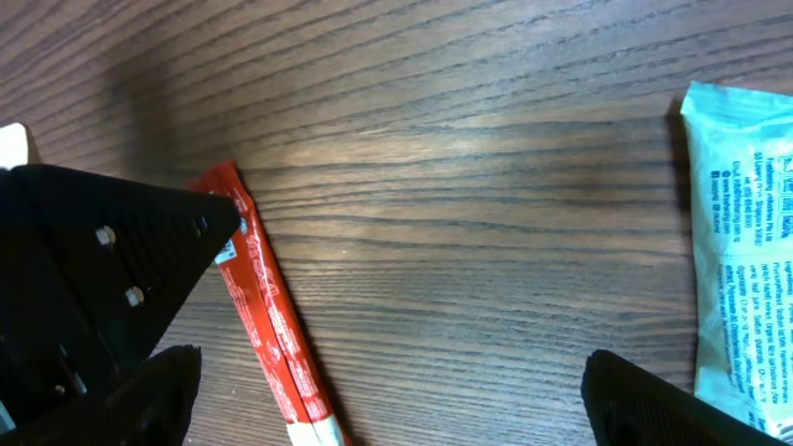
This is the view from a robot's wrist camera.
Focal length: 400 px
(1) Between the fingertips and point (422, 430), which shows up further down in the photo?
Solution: point (422, 430)
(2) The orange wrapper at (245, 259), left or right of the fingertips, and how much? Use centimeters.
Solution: 6.7 to the left
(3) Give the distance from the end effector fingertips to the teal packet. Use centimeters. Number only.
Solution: 10.7
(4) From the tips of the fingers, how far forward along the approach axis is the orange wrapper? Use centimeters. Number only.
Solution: 8.5
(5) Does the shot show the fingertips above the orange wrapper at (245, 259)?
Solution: no
